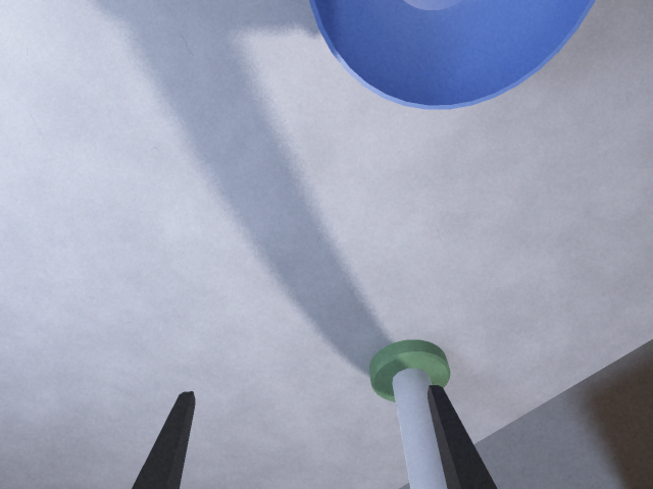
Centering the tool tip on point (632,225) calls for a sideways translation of 299 mm to the right.
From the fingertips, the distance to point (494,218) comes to 333 mm.
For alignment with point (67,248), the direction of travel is left.
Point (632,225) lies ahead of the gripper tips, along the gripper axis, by 266 mm.
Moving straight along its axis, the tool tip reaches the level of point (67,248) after 267 mm.
